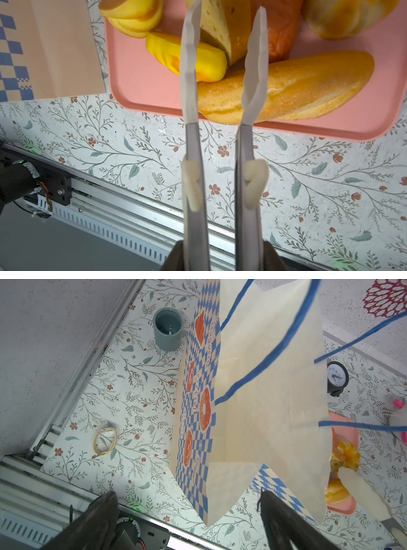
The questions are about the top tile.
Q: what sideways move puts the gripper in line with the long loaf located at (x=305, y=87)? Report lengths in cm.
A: Right: 8.0 centimetres
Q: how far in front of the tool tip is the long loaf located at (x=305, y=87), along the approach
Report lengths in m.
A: Roughly 0.129 metres
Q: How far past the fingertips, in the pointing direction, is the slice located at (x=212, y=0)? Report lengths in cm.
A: Roughly 12.4 centimetres
